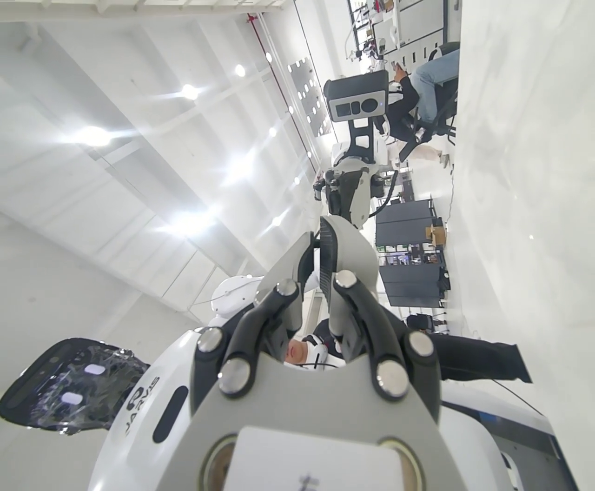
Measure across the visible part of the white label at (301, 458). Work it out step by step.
Physical size ~ 3.7 cm
Edge pixels: (232, 458), (399, 458)
Size in pixels = 399 - 232 = 167 px
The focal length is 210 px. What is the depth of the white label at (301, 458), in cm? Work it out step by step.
Depth = focal length * physical size / size in pixels = 210 * 3.7 / 167 = 4.7 cm
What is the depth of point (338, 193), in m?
0.204
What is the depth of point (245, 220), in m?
5.174
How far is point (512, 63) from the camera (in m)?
0.173
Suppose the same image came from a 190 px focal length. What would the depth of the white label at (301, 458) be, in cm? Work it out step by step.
Depth = focal length * physical size / size in pixels = 190 * 3.7 / 167 = 4.2 cm
